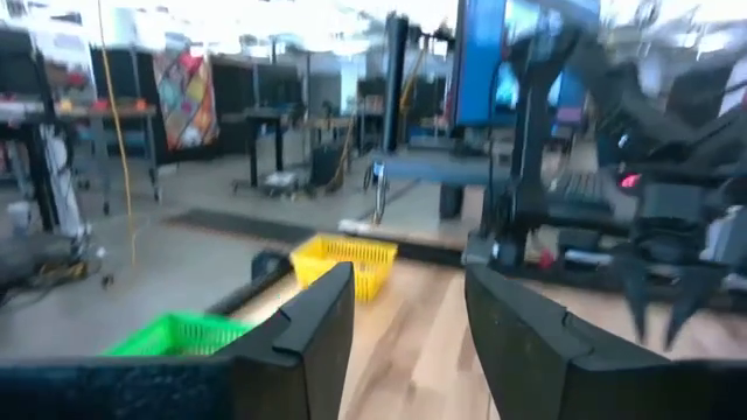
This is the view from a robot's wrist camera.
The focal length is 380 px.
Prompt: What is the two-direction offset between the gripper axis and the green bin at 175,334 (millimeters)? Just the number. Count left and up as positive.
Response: +243, -223

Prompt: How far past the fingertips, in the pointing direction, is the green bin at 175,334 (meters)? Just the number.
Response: 0.262

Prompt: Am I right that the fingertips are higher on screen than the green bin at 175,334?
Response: yes

